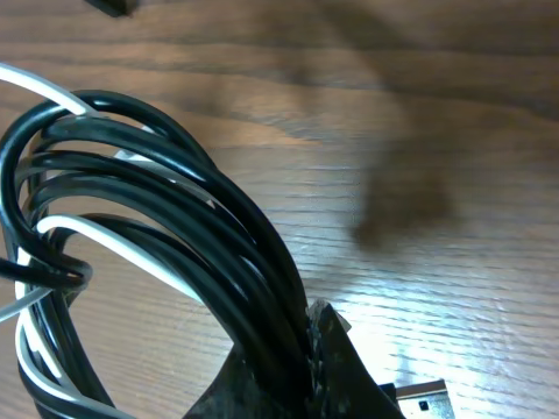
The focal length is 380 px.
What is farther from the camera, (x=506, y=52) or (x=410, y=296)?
(x=410, y=296)

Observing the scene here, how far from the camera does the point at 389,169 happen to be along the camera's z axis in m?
0.136

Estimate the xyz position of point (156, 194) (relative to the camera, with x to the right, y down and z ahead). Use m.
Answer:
(-0.025, -0.003, 0.076)

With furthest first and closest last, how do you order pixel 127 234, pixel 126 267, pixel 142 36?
pixel 126 267
pixel 142 36
pixel 127 234

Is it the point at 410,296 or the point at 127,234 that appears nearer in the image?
the point at 127,234

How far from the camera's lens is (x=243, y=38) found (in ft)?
0.489

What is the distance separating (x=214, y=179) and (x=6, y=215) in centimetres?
5.1

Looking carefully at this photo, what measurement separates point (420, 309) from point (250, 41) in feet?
0.399

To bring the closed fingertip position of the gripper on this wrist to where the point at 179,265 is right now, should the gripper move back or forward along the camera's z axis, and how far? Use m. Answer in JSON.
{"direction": "back", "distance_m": 0.021}

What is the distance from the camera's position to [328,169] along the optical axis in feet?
0.474

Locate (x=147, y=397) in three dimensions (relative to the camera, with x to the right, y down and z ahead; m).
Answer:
(-0.069, 0.099, 0.198)

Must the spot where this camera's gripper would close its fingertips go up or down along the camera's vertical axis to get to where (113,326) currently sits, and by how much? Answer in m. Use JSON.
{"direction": "down", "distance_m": 0.027}

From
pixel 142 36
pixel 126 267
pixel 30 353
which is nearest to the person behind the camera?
pixel 30 353

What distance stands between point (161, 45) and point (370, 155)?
102 millimetres

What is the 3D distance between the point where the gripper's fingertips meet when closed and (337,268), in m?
0.060

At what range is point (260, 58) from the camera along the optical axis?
0.148 meters

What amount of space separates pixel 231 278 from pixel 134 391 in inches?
6.60

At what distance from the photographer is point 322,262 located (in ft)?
0.495

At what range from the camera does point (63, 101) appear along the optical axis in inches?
3.15

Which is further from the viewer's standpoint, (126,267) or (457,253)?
(126,267)

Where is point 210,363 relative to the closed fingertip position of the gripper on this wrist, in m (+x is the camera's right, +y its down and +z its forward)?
(-0.033, 0.039, 0.084)

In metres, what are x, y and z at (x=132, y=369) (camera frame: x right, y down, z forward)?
(-0.078, 0.084, 0.199)

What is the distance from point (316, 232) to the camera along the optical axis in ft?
0.492

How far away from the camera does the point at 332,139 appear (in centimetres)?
14.2

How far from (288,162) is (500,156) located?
0.074m

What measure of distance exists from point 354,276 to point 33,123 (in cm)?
11.4

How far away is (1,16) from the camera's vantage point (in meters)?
0.196
